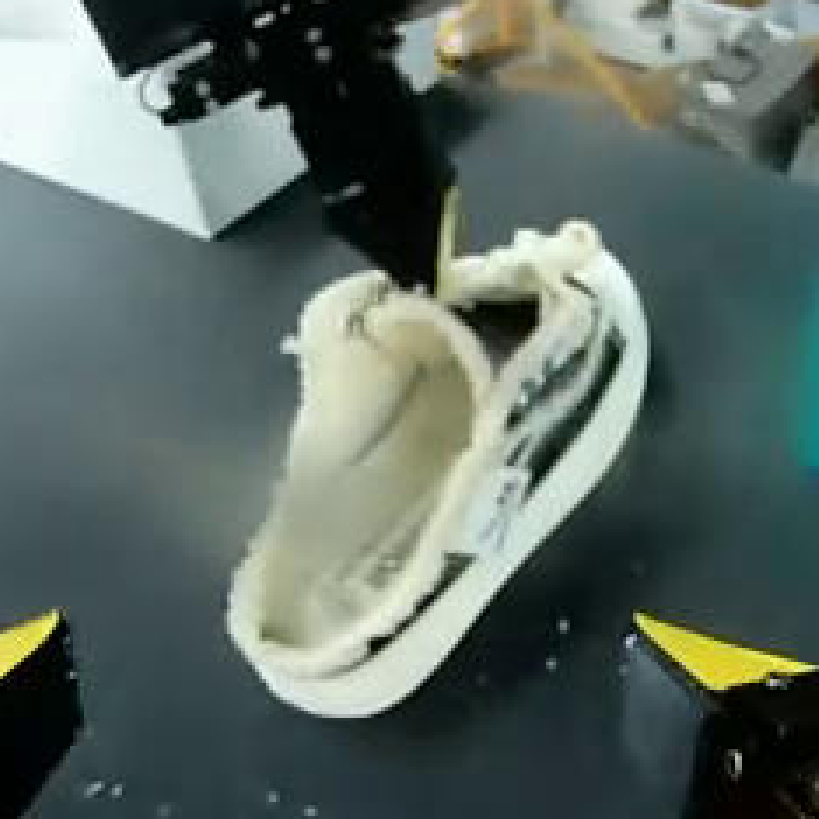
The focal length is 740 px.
What is the distance between the camera and the shoe (inches)? No need to be exact.
Answer:
10
Does the shoe measure less than 2 inches from side to side?
Answer:
No
